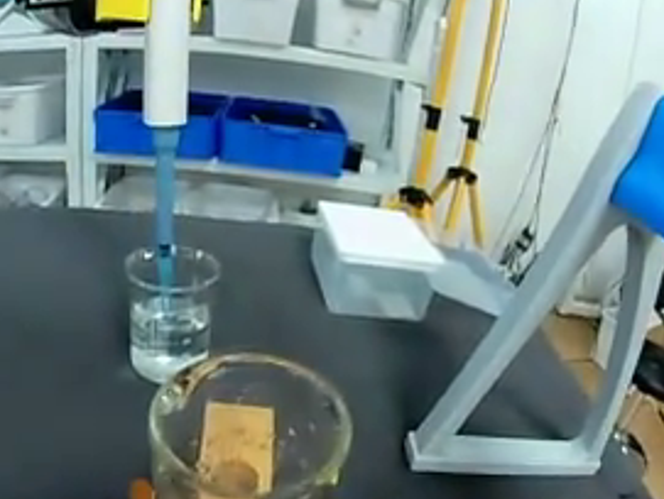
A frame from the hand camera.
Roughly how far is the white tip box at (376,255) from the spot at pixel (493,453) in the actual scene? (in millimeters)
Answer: 205 mm
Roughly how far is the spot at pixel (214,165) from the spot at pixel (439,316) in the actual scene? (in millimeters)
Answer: 1325 mm
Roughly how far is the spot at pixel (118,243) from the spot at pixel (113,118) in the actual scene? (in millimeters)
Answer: 1208 mm
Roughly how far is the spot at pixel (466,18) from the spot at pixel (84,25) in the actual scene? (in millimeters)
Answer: 2122 mm
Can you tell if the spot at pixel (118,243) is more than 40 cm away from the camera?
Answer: Yep
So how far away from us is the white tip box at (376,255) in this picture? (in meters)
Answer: 0.467 m
